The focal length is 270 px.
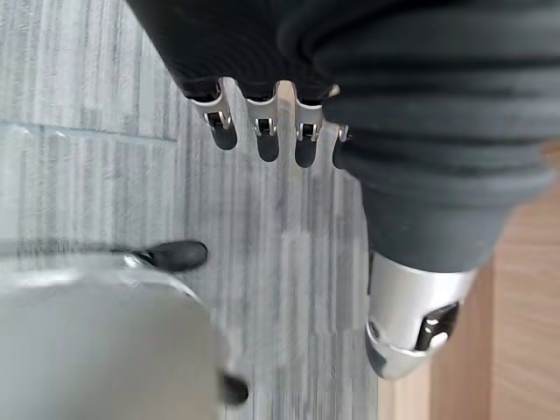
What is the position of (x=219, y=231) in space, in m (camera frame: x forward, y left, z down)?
(0.604, 0.147, 0.014)

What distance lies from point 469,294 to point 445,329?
0.807m

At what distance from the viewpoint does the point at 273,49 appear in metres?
0.073

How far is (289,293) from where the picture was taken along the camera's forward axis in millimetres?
660

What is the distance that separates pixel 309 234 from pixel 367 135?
2.009ft

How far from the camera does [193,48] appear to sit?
0.246ft

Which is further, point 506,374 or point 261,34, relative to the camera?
point 506,374

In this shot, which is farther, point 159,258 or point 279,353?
point 279,353

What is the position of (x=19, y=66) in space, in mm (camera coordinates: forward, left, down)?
(492, 483, -289)

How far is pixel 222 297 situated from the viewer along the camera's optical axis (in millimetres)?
605

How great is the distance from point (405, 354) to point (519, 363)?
878mm

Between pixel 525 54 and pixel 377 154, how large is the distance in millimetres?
31

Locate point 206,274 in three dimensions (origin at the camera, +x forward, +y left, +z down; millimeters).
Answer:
(594, 173, 107)

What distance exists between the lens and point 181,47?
75 mm

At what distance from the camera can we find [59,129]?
0.511m

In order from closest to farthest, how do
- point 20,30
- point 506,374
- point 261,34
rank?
1. point 261,34
2. point 20,30
3. point 506,374

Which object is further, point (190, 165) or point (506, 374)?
point (506, 374)

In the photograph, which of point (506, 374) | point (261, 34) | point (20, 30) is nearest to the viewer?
point (261, 34)

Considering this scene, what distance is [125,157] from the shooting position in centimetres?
54.6

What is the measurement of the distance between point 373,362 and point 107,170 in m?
0.592

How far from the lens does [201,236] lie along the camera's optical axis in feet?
1.939

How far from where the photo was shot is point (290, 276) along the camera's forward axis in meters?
0.662

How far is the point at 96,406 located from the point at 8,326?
7.6 centimetres
